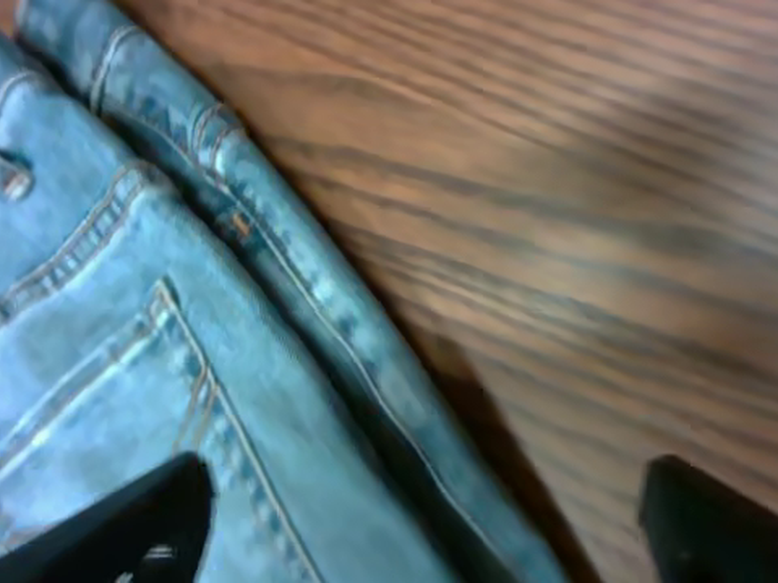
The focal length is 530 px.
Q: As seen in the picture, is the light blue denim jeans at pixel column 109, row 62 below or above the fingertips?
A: above
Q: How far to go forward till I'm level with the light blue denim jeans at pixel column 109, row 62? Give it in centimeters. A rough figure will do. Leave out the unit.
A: 11
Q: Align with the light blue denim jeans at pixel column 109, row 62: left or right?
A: left
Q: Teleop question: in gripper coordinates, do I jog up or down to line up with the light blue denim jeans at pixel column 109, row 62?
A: up
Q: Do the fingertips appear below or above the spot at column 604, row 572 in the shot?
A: above
